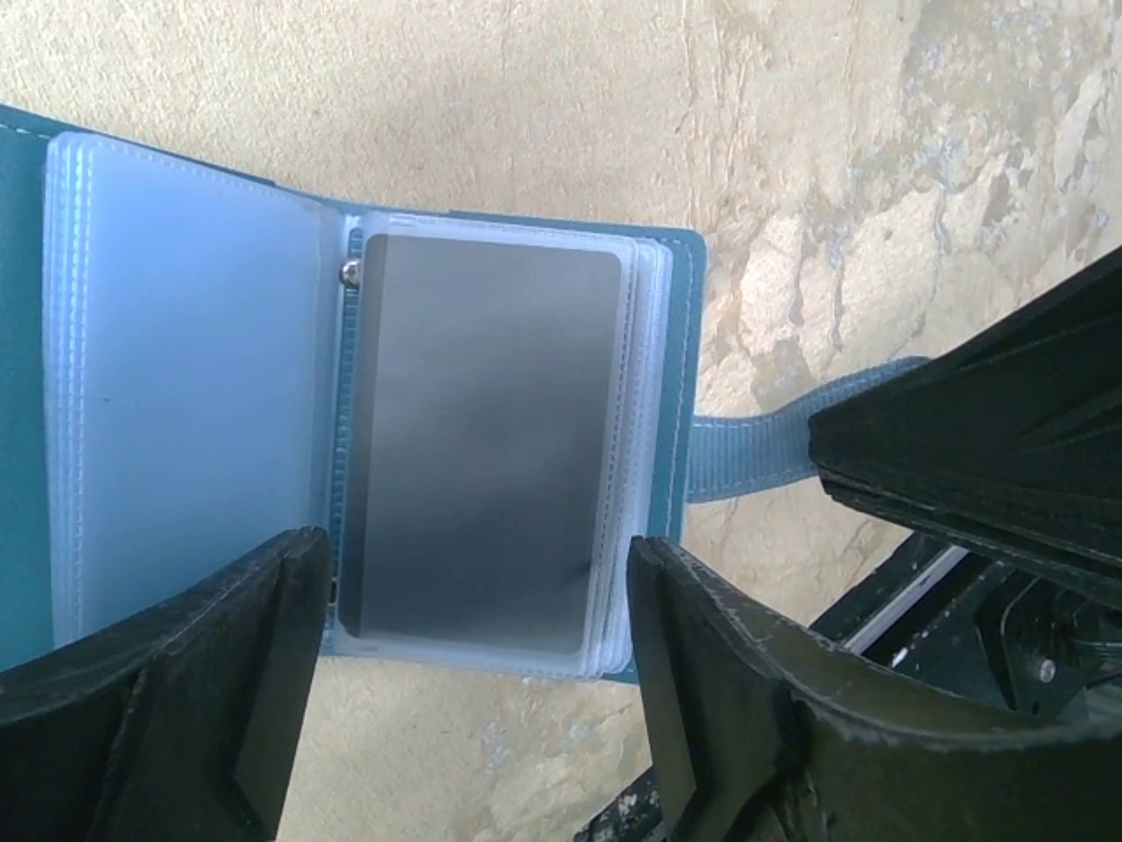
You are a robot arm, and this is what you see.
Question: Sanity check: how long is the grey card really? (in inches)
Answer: 3.3 inches

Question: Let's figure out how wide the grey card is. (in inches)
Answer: 2.1 inches

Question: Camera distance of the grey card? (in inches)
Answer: 6.1 inches

